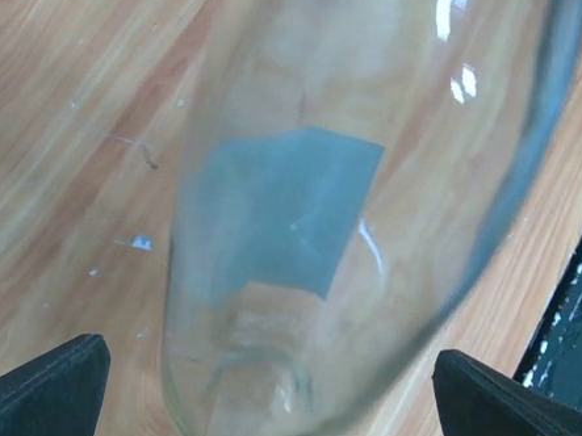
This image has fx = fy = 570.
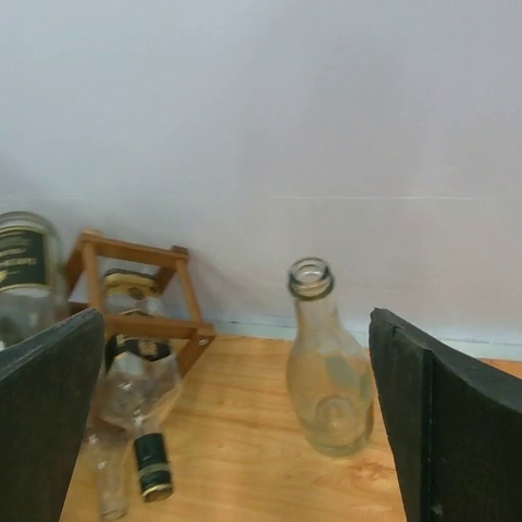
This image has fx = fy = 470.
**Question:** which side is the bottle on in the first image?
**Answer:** Right

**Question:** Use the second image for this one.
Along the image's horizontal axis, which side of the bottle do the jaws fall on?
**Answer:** Right

